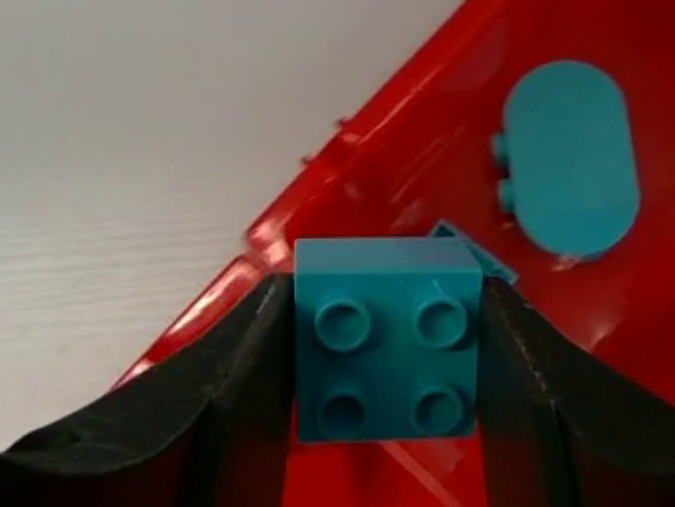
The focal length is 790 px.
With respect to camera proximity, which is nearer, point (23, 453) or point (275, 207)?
point (23, 453)

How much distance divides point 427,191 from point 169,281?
0.331ft

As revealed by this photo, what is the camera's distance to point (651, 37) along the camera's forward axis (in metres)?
0.271

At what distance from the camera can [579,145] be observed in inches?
9.50

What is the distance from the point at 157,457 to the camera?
6.9cm

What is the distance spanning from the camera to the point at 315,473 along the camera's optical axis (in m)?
0.272

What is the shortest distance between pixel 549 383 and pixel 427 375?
0.145 feet

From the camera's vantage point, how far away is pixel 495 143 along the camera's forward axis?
0.254 metres

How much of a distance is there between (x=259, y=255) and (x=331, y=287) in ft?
0.267

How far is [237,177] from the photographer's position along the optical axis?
0.973 feet

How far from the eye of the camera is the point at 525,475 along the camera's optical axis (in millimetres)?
91

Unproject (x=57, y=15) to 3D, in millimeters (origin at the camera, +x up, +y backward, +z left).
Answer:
(95, -314, 112)

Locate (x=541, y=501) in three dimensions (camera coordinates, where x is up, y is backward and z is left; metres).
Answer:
(-0.025, -0.081, -0.021)

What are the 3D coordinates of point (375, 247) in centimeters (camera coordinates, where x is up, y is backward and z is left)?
(0.1, -14.5, -0.7)

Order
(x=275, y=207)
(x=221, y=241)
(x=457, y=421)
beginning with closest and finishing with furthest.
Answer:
(x=457, y=421), (x=275, y=207), (x=221, y=241)

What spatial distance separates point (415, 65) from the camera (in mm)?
212

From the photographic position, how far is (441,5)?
291 mm

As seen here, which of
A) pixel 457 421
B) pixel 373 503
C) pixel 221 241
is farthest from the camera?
pixel 221 241

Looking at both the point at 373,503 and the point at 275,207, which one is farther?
the point at 373,503

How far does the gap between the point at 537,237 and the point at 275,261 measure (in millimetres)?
85

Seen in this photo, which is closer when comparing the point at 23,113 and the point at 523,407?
the point at 523,407

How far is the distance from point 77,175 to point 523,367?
0.246 m

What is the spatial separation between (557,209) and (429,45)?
0.222 feet
